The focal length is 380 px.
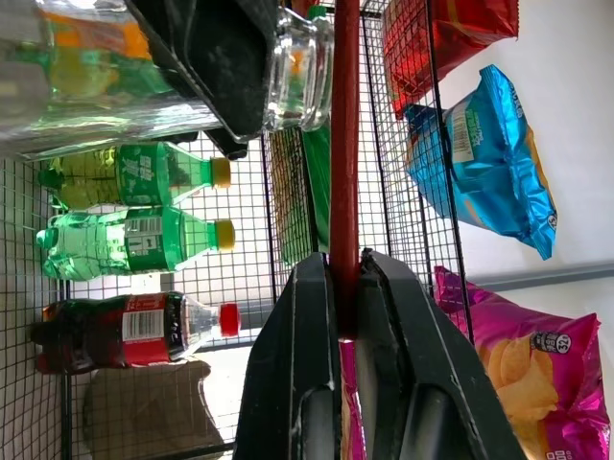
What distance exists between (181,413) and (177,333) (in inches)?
5.00

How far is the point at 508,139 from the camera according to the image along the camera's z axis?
25.9cm

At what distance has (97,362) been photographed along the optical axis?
29.2cm

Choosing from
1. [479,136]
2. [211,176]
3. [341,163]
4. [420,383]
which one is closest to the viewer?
[420,383]

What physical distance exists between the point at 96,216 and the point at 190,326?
12.7 centimetres

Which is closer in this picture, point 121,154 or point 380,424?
point 380,424

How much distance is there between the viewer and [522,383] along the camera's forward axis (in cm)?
27.6

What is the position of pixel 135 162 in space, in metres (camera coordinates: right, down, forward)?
(-0.144, -0.058, 0.326)

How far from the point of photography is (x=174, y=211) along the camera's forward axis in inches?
13.44

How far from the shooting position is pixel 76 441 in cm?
34.7

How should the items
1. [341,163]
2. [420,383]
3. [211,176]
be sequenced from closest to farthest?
[420,383] < [341,163] < [211,176]

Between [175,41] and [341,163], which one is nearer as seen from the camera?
[175,41]

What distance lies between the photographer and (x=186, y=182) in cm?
35.5

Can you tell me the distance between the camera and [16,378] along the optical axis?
0.876ft

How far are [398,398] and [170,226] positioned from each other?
0.301m

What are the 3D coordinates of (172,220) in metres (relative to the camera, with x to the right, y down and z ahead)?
(-0.115, -0.007, 0.333)

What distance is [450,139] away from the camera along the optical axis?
11.84 inches

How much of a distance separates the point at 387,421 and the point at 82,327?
0.300 metres

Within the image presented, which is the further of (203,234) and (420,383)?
(203,234)

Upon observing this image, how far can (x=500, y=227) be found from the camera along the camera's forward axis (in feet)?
0.940

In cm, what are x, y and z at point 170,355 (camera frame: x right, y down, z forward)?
(-10.6, 10.1, 30.1)

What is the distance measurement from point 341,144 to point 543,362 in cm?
27.3
